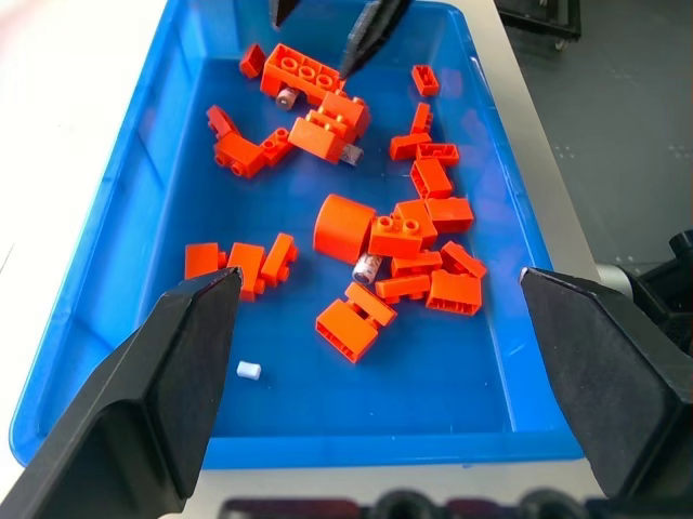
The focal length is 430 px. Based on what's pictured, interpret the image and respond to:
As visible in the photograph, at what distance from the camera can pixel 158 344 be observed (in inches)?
2.59

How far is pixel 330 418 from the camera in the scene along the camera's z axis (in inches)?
8.23

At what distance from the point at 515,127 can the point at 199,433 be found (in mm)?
346

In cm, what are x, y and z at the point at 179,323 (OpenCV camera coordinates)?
(-2.8, 1.0, 6.9)

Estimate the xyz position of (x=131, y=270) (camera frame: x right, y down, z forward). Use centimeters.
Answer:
(-11.2, 0.5, 22.0)

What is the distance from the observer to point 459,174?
29.1cm

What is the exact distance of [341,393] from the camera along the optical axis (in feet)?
0.708

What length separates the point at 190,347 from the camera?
0.233 feet

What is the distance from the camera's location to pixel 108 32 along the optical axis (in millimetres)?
357

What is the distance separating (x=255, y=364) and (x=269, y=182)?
4.98 inches

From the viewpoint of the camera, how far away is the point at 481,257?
0.256 meters

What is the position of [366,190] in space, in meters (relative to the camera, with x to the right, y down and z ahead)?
(0.013, -0.047, 0.287)

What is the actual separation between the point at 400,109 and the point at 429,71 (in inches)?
1.76

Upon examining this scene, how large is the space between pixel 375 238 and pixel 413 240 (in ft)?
0.070

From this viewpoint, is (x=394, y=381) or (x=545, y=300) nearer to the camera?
(x=545, y=300)

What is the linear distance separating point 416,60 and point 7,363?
35.0 cm

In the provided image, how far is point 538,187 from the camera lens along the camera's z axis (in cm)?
31.1

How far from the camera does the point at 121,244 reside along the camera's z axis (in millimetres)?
210

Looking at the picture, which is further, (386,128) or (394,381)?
(386,128)

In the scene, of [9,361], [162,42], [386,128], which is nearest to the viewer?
[9,361]

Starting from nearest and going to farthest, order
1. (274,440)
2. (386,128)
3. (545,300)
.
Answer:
1. (545,300)
2. (274,440)
3. (386,128)

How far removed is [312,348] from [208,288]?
14.9cm

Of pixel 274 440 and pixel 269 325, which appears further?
pixel 269 325
